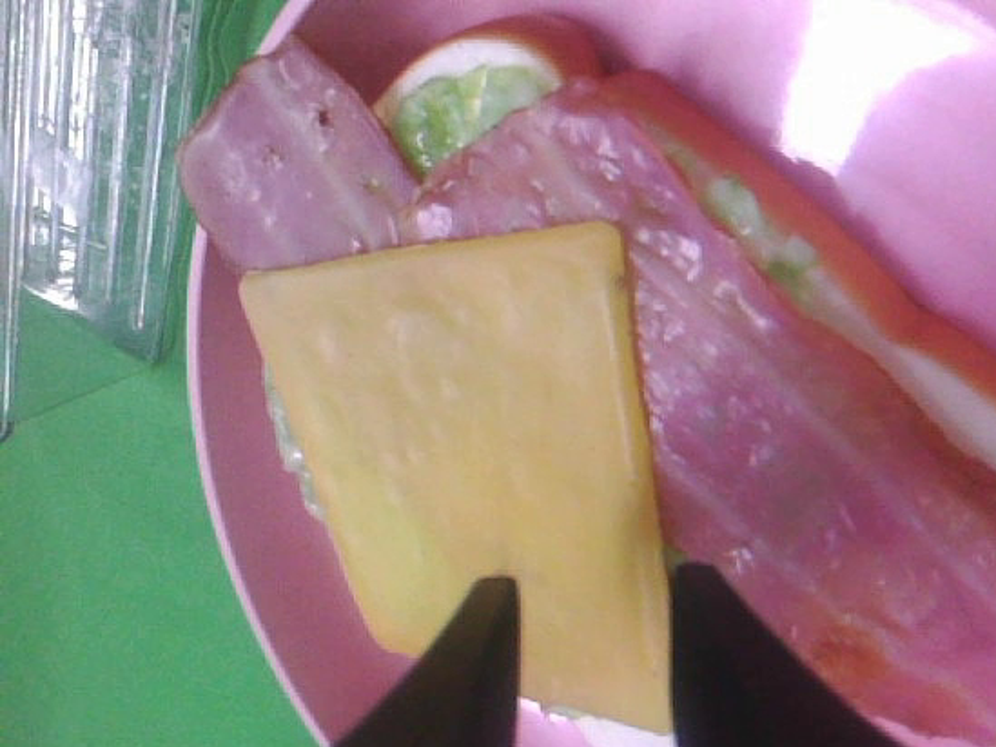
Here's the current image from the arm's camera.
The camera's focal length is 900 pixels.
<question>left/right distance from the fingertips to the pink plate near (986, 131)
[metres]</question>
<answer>Best guess: 0.060m right.</answer>
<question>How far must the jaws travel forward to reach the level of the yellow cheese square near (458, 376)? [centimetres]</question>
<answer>4.5cm forward.</answer>
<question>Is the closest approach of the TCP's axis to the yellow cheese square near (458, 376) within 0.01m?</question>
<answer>no</answer>
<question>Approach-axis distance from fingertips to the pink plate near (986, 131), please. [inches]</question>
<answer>1.5in more.</answer>
